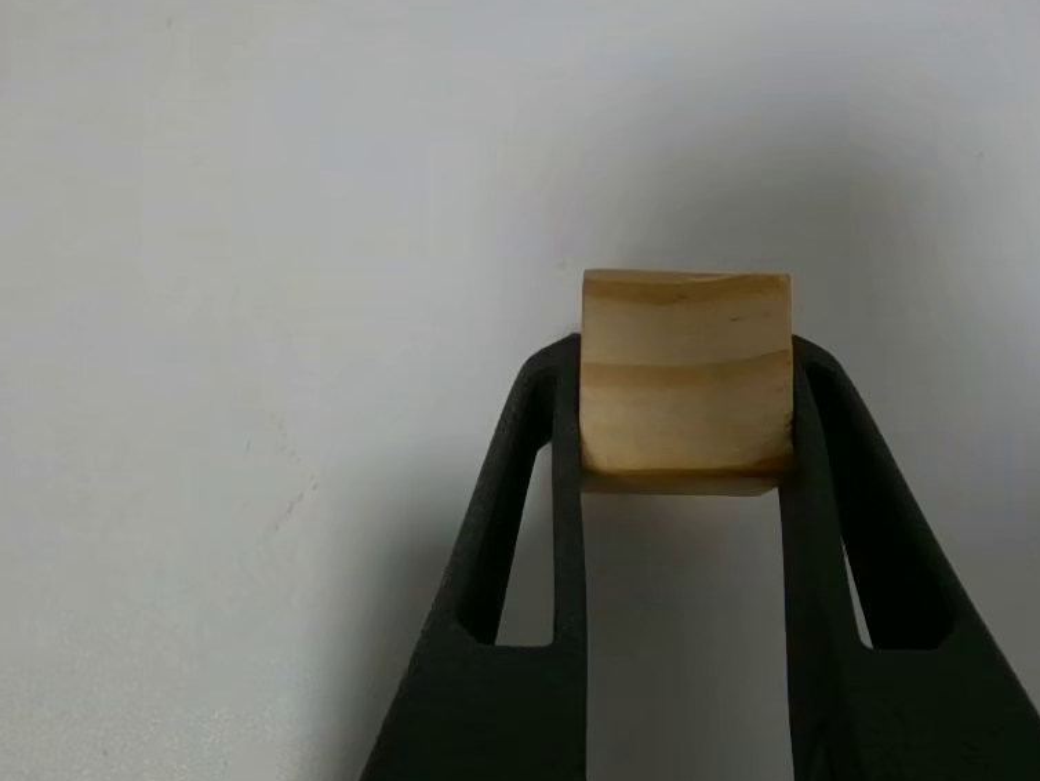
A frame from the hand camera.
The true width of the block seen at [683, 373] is 3 centimeters.
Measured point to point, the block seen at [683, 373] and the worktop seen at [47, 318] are 11 centimeters apart.
